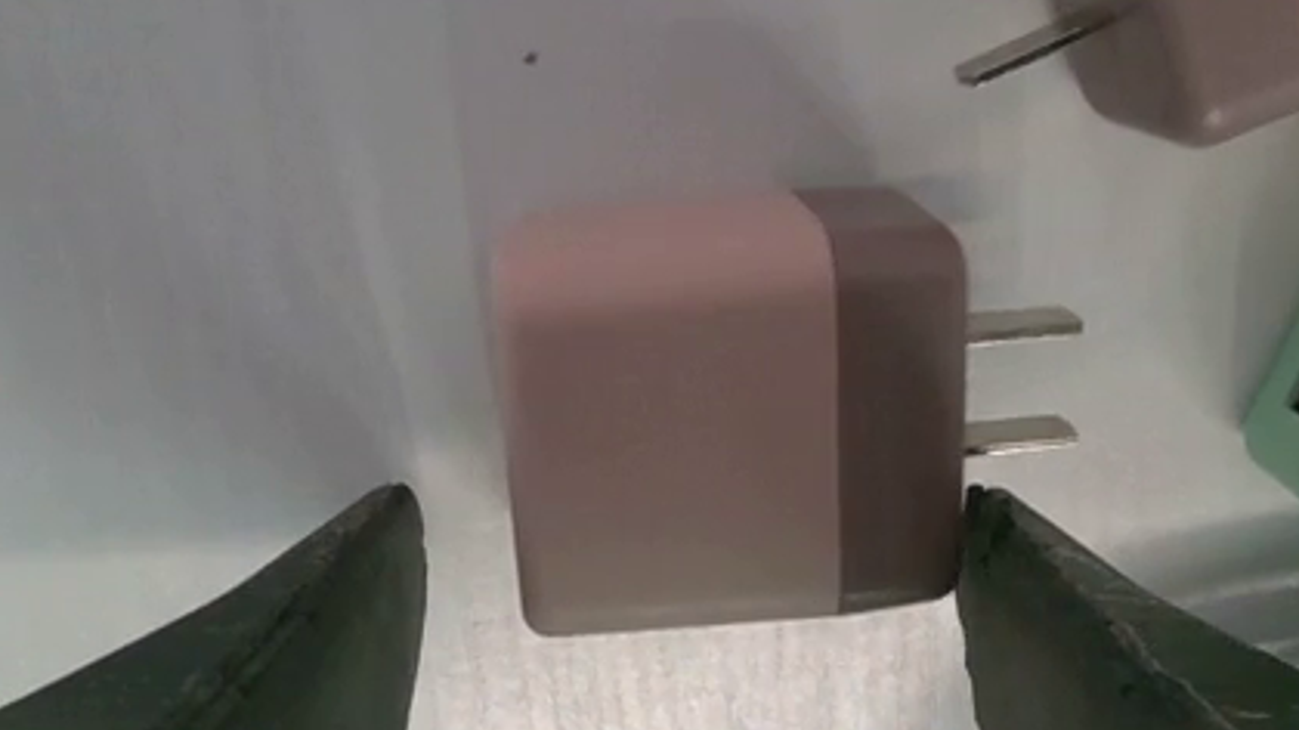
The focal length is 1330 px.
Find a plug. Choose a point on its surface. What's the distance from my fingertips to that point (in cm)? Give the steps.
Where the fingertips would meet: at (688, 512), depth ≈ 14.9 cm
Plug: at (737, 335), depth ≈ 12.3 cm
Forward = object depth − fingertip depth = 12.3 − 14.9 = -2.6 cm
Right of the fingertips ≈ 0.5 cm
Down from the fingertips ≈ -1.9 cm
Total distance = √(forward² + right² + down²) = √((-2.6)² + 0.5² + (-1.9)²) = 3.3 cm
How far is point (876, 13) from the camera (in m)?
0.141
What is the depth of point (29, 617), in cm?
14.8
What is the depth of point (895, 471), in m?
0.129
